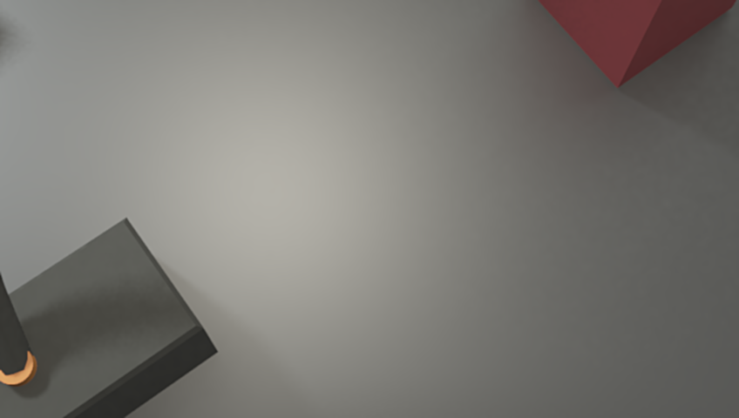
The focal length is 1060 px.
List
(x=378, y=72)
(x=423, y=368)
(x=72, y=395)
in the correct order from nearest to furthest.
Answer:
1. (x=72, y=395)
2. (x=423, y=368)
3. (x=378, y=72)

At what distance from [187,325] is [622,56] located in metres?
0.221

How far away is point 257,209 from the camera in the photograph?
18.33 inches

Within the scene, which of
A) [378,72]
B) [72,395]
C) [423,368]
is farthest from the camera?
[378,72]

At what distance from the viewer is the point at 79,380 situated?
393 millimetres

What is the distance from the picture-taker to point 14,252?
0.458 metres

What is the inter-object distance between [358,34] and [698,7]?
152mm

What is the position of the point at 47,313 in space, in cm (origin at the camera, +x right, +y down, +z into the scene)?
(-12.2, 4.0, 40.1)

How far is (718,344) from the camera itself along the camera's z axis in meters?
0.446

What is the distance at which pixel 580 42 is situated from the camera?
19.22 inches

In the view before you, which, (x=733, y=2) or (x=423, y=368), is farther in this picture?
(x=733, y=2)

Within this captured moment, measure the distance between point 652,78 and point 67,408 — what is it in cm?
29.4

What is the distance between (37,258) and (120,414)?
0.269 ft

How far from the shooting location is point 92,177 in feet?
1.543

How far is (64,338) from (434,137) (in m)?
0.184

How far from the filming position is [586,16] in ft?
1.542

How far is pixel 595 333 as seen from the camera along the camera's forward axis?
17.60 inches

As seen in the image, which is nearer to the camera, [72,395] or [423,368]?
[72,395]

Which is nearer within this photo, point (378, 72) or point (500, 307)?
point (500, 307)

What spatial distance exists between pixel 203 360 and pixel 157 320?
4.5 centimetres

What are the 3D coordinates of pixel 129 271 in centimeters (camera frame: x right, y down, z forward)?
(-9.2, 2.4, 40.7)

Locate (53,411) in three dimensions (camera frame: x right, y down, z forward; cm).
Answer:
(-11.6, 7.5, 38.9)

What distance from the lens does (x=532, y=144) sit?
1.564 ft
